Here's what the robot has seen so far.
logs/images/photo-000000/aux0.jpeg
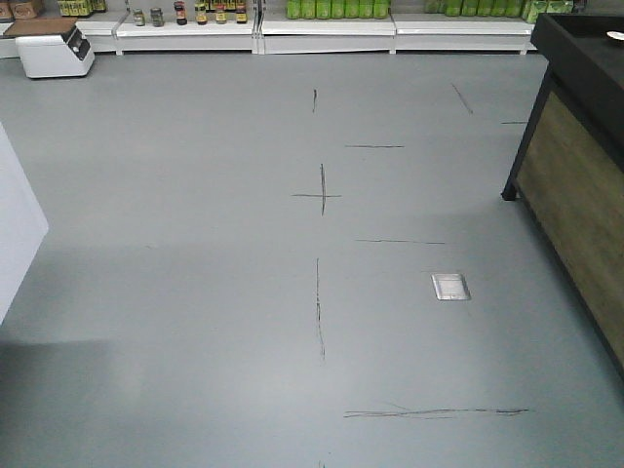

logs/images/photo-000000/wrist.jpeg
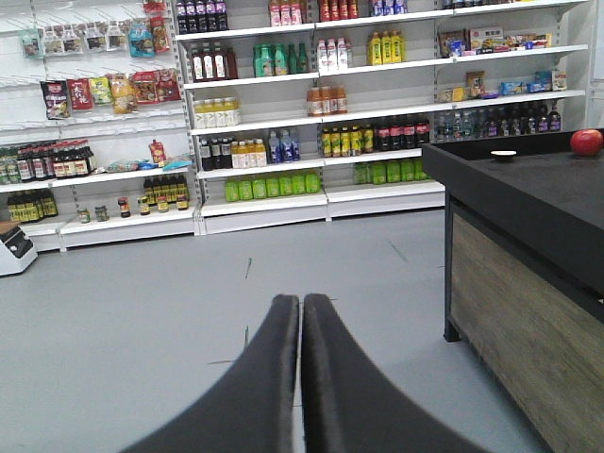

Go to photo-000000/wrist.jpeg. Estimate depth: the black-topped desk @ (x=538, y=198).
0.94 metres or so.
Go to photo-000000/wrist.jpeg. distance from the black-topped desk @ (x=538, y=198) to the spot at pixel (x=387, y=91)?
About 2.72 metres, straight-line.
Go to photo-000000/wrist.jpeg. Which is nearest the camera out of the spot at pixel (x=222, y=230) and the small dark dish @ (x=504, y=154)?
The small dark dish @ (x=504, y=154) is closer.
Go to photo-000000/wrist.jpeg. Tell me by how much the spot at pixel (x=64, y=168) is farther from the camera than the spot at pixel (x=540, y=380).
by 2.07 metres
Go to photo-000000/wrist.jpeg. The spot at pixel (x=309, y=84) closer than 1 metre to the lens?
nope
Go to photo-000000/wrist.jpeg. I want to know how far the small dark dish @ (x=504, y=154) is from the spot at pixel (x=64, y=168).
Around 2.81 metres, point to point.
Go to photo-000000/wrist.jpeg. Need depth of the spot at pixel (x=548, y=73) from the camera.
3.43 metres from the camera.
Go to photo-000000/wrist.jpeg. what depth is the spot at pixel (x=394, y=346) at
About 1.78 metres from the camera.
